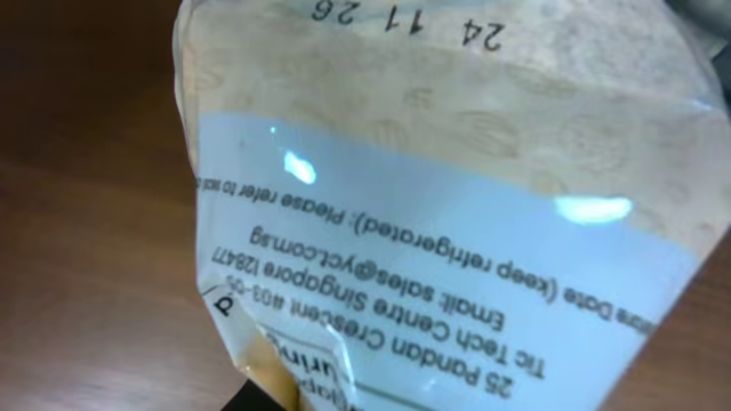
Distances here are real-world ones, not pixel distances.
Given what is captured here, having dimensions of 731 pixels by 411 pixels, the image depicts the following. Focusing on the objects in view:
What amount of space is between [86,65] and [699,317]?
2.224 ft

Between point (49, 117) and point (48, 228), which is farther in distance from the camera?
point (49, 117)

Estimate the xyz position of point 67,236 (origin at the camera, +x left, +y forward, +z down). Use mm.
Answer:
(305, 375, 31)

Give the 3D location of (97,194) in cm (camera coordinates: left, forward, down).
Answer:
(28.1, 38.4, -1.2)

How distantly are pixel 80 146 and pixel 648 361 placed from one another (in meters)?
0.596

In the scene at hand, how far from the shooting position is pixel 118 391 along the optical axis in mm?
337

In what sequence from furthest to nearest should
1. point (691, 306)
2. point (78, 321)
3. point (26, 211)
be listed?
1. point (26, 211)
2. point (78, 321)
3. point (691, 306)

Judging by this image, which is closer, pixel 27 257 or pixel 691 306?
pixel 691 306

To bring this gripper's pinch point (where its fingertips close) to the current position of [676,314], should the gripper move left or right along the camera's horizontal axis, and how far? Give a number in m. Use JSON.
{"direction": "right", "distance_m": 0.278}

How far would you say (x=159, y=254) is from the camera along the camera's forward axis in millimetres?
365

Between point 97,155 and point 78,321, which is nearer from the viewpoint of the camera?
point 78,321

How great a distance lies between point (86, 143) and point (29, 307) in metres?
0.174

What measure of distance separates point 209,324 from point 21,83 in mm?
361

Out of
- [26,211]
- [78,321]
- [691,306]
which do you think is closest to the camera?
[691,306]

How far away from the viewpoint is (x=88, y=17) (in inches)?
17.24

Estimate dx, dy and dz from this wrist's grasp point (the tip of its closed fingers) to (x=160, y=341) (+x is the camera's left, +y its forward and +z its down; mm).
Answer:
(192, 250, 94)

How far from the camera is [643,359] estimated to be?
1.052 feet

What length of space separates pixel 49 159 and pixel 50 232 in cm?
8.2

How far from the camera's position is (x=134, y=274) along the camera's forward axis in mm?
362

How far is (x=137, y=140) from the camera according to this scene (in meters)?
0.396

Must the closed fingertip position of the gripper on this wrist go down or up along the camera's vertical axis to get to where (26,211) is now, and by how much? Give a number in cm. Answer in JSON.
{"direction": "up", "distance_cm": 2.8}

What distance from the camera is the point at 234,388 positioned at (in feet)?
1.094

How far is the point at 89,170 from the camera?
15.39 inches

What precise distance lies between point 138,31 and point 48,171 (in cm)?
18.7

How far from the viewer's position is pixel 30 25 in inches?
17.29

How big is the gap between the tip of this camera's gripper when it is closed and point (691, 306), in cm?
37.8

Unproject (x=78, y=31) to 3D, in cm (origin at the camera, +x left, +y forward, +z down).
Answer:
(34.1, 43.4, -20.7)
